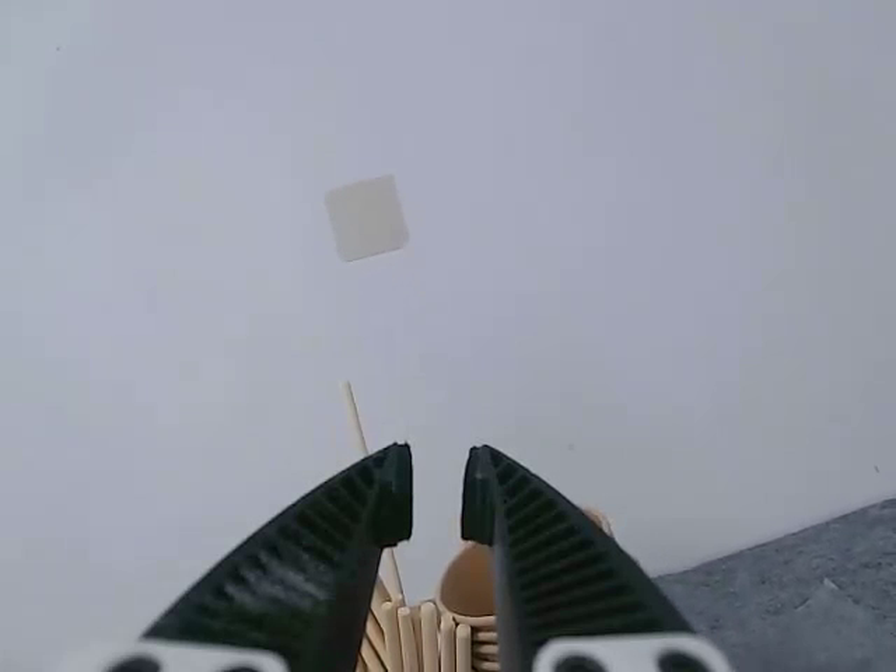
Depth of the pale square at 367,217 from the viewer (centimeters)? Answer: 50
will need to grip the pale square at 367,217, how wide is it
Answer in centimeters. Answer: 6
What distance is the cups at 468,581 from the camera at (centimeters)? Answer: 27
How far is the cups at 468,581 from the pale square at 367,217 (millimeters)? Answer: 311
